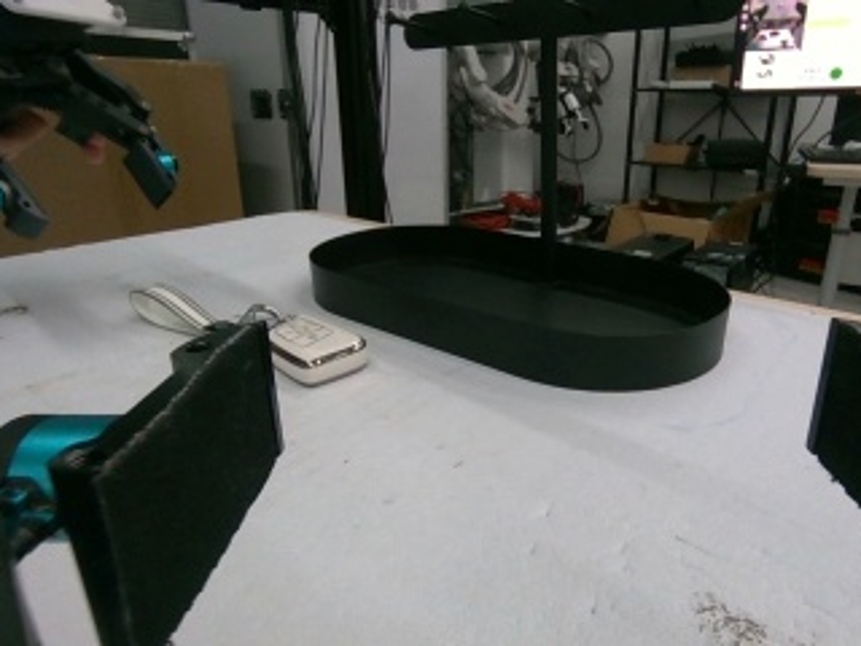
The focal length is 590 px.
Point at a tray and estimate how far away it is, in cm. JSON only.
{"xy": [579, 316], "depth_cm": 38.0}
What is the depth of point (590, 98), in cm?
338.0
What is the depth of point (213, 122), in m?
2.050
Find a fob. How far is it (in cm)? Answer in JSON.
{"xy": [316, 351], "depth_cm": 29.3}
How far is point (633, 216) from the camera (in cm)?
277.2
